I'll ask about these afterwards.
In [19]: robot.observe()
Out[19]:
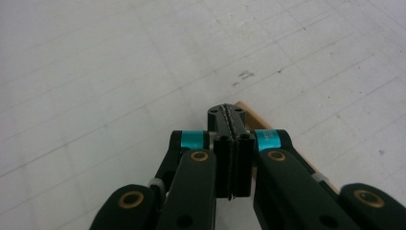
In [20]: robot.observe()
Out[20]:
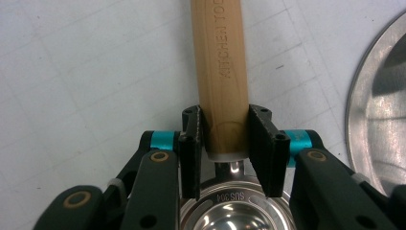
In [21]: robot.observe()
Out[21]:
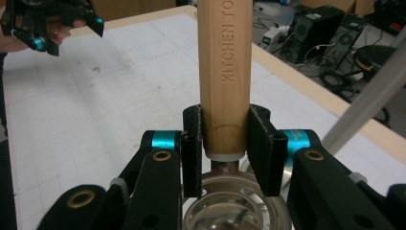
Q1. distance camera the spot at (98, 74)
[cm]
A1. 45.3

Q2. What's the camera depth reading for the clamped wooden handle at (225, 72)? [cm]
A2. 9.2

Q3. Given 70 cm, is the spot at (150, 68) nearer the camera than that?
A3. yep

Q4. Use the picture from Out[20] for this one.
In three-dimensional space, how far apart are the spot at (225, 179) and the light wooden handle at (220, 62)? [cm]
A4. 4.9

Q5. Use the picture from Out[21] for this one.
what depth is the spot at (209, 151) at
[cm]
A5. 10.4

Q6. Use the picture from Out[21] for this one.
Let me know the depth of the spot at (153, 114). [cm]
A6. 38.1

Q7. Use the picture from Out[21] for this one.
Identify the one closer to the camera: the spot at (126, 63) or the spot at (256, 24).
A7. spot at (126, 63)

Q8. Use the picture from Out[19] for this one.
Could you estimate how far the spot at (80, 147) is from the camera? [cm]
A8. 11.5

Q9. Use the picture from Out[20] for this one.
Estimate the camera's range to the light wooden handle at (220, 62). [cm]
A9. 8.4

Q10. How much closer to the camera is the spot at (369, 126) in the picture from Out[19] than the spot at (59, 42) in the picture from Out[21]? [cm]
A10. 26.8

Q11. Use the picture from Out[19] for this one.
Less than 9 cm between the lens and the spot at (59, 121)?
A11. nope

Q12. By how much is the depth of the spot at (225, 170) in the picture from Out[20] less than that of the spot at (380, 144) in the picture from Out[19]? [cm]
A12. 2.3

